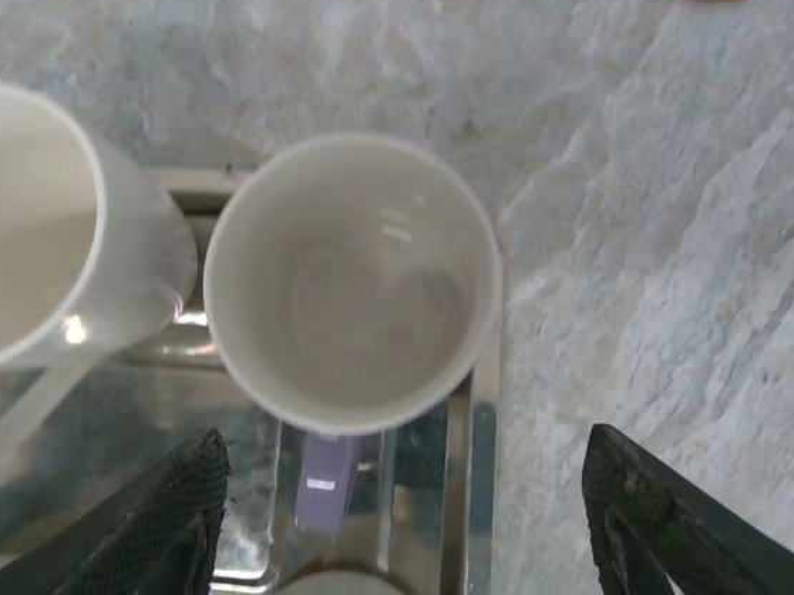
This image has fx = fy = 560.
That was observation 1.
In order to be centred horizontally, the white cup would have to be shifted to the right.
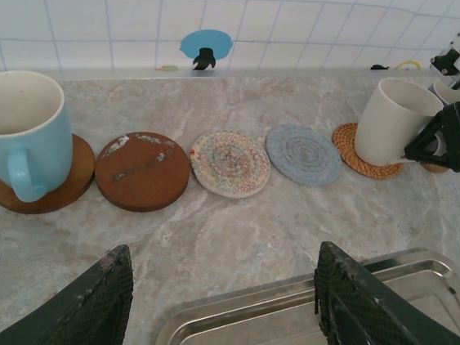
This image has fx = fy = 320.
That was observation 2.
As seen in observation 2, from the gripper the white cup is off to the right.
